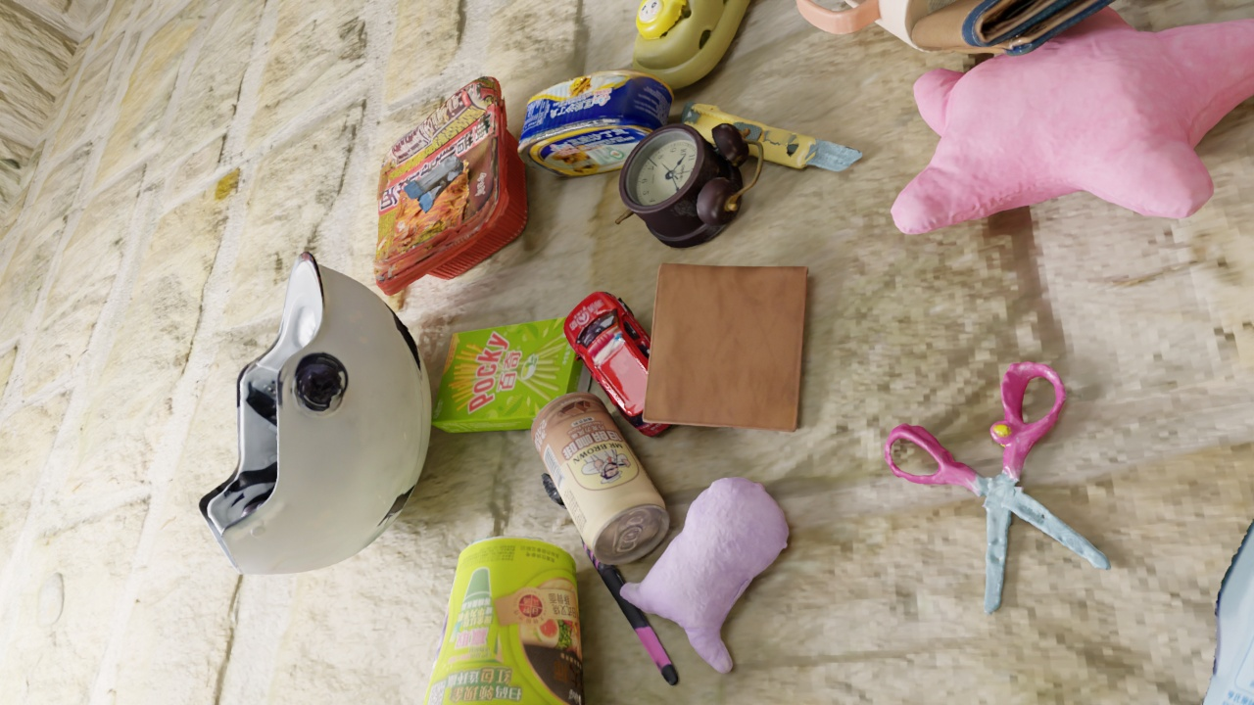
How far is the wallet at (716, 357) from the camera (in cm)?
58.9
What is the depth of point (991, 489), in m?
0.463
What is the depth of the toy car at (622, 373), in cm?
64.0
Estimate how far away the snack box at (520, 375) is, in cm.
73.4
